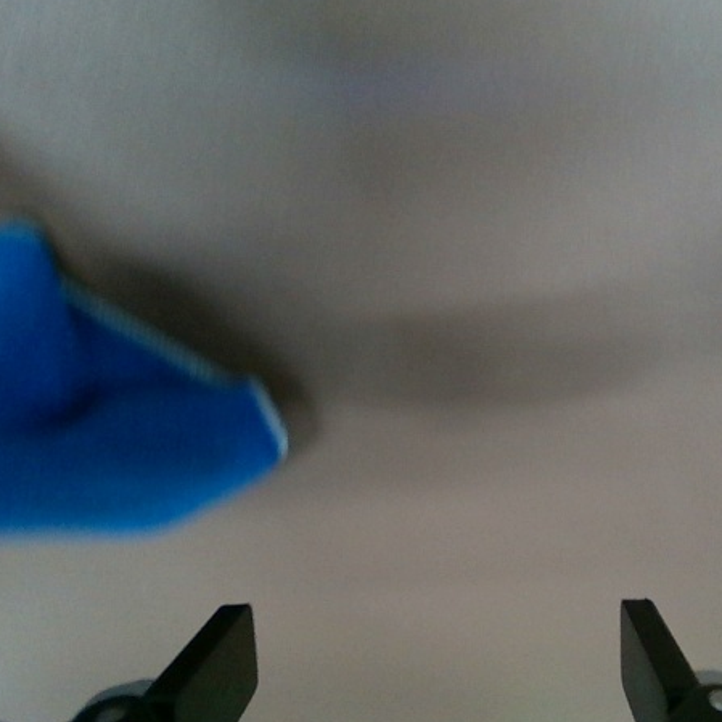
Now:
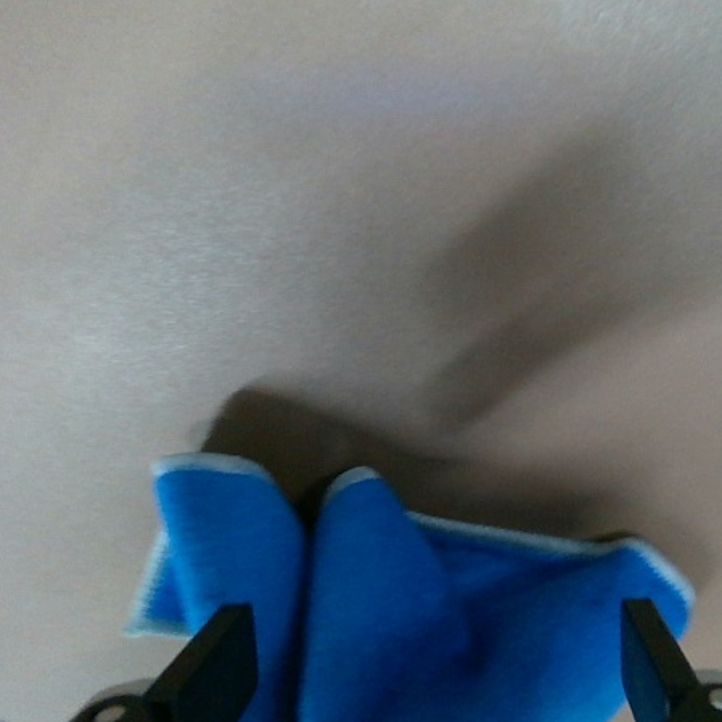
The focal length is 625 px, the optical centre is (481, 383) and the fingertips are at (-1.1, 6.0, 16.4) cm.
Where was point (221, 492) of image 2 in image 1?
out of view
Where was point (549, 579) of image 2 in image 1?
[164, 385]
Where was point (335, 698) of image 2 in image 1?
out of view
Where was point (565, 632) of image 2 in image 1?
[152, 424]
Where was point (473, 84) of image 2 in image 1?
out of view
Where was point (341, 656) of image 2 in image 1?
out of view
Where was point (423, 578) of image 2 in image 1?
[41, 337]
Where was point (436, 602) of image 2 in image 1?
[43, 359]
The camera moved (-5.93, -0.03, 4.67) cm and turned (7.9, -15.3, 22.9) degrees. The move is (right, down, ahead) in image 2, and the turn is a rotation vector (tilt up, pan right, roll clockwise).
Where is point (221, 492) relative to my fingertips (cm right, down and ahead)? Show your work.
Same point in image 1: out of view, so can't triangulate
Depth ≈ 18.0 cm
Right of the camera = (x - centre x) × depth / focal length = (221 - 481) × 18.0 / 625 = -7.5 cm
Down from the camera = (y - centre y) × depth / focal length = (492 - 383) × 18.0 / 625 = 3.1 cm
From the fingertips = (right, down, depth) - fingertips = (-7.5, 3.1, 18.0) - (-1.1, 6.0, 16.4) = (-6.4, -2.9, 1.6) cm
Is that point where the fingertips would close? no
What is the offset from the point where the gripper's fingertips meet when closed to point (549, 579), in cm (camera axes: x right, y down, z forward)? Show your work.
Same point in image 1: (164, 385)
Lens distortion: small
With the camera's turn undone = (164, 385) rotated by (-7.9, 15.3, -22.9) degrees = (384, 550)
Disparity in x = 384 - 549 = -165 px
Pixels from centre = 384 - 481 = -97 px
Depth = (focal length × move right - pixels from centre × move ahead) / disparity = (625 × (-5.93) - (-97) × 4.67) / (-165) = (-3706.25 - (-452.99)) / (-165) = -3253.26 / (-165) = 19.7 cm
Right of the camera = (x - centre x) × depth / focal length = (549 - 481) × 19.7 / 625 = 2.1 cm
Down from the camera = (y - centre y) × depth / focal length = (579 - 383) × 19.7 / 625 = 6.2 cm
From the fingertips = (right, down, depth) - fingertips = (2.1, 6.2, 19.7) - (-1.1, 6.0, 16.4) = (3.2, 0.2, 3.3) cm
Is that point where the fingertips would close? no
